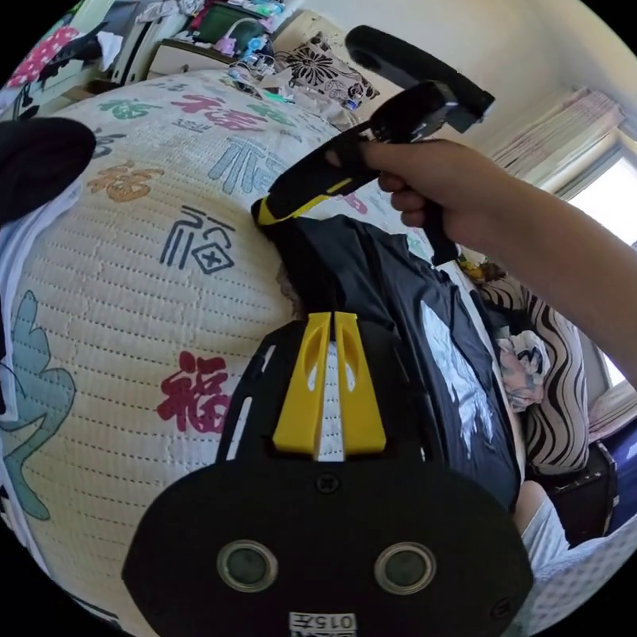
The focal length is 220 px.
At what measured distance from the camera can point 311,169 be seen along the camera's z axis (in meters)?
0.138

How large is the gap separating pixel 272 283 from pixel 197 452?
133mm

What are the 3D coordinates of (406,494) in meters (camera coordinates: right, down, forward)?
(0.021, 0.044, 0.042)

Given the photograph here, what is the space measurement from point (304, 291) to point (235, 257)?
0.065 m

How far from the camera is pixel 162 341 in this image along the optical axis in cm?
11.2

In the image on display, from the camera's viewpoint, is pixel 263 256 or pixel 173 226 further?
pixel 263 256

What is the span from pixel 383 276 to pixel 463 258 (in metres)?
0.902

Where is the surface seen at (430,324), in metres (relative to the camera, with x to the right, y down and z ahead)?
(0.181, 0.011, 0.332)

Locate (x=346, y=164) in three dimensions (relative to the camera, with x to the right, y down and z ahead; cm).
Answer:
(1.7, -10.3, 12.7)

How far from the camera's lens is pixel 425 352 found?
27.3 cm

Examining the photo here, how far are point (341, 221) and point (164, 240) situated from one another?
0.765ft

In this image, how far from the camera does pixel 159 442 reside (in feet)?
0.291

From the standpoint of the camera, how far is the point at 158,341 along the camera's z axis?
0.110 m

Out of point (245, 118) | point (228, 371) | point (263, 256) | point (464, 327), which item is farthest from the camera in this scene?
point (464, 327)

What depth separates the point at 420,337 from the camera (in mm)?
287

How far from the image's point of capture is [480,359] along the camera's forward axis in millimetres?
416

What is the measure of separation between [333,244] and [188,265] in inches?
6.56

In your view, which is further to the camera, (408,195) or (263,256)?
(263,256)

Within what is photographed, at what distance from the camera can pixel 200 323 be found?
0.131 metres

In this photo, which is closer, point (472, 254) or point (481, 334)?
point (481, 334)

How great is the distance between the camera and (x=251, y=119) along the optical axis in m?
0.337

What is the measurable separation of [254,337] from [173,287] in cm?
6.4

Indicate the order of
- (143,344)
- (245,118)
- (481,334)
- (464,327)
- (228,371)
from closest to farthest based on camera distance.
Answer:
1. (143,344)
2. (228,371)
3. (245,118)
4. (464,327)
5. (481,334)
